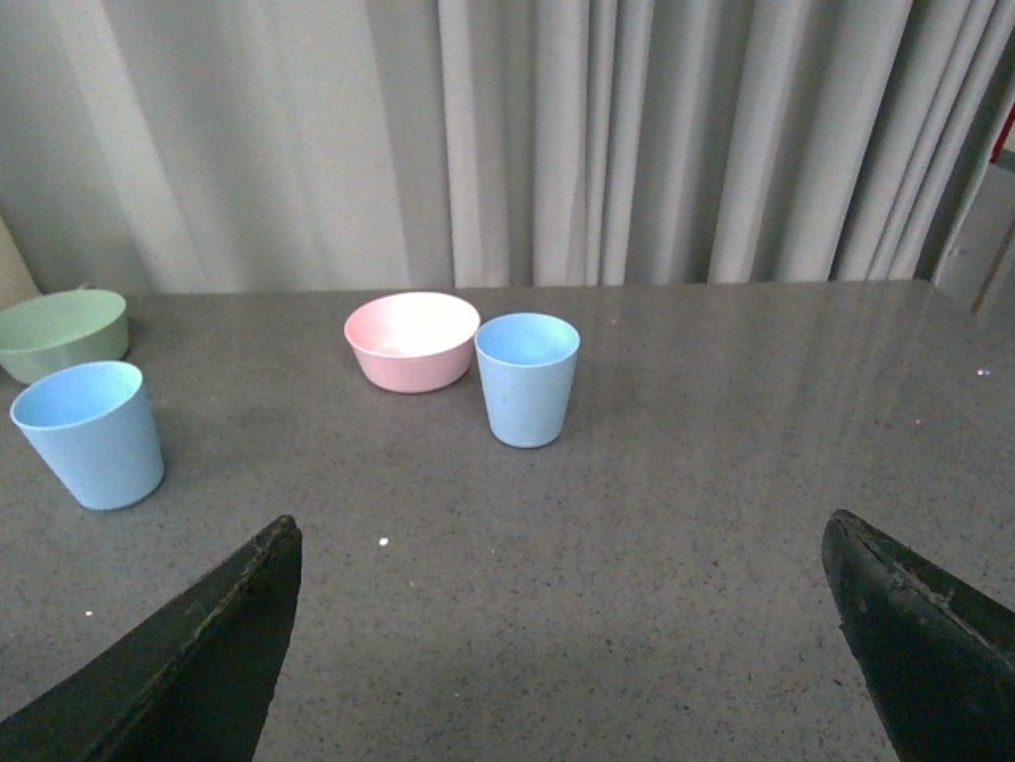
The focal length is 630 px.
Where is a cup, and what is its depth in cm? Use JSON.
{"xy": [89, 459], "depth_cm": 40.0}
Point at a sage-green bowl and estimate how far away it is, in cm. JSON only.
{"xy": [54, 316], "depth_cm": 62.2}
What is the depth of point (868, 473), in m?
0.46
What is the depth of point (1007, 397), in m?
0.54
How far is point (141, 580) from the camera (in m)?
0.38
